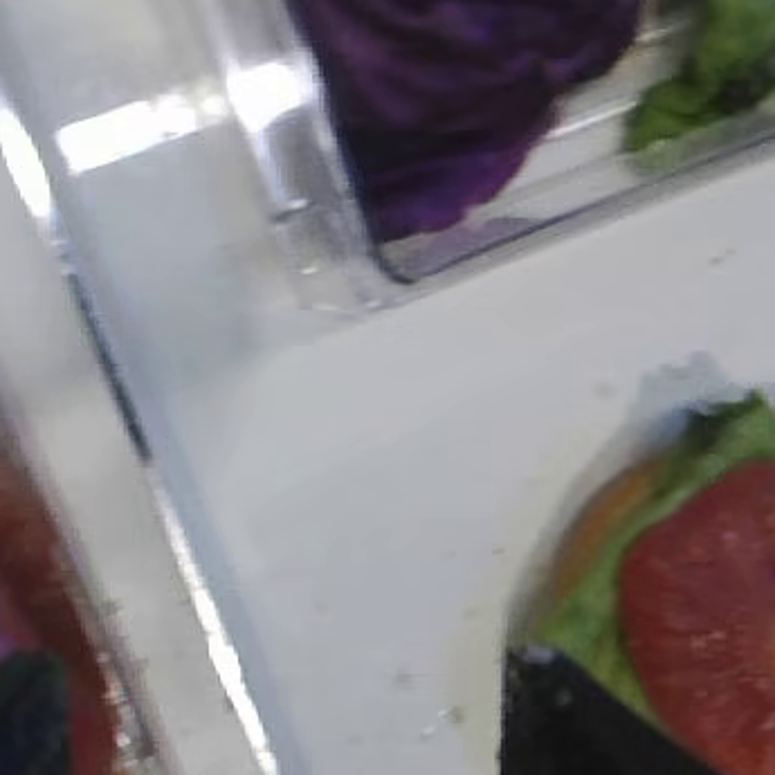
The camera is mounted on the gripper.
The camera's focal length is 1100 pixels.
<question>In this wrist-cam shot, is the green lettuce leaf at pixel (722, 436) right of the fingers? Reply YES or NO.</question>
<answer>YES.</answer>
